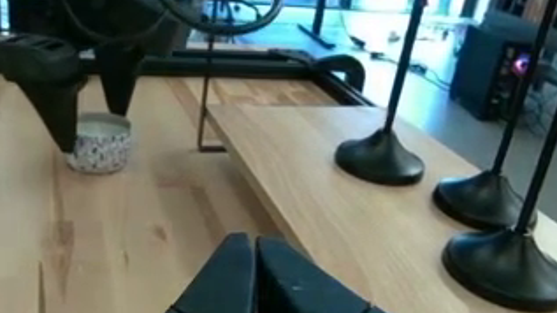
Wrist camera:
The camera is separated from the point at [352, 14] by 443 centimeters.
Out of the point at [354, 23] and the point at [232, 164], the one further from the camera is the point at [354, 23].
The camera sees the point at [499, 41] at a depth of 349 centimeters.
From where the picture was taken, the point at [429, 87] is about 413 centimeters away.
In the real scene, the point at [94, 280] and the point at [320, 41] are separated by 374 centimeters, point to point.
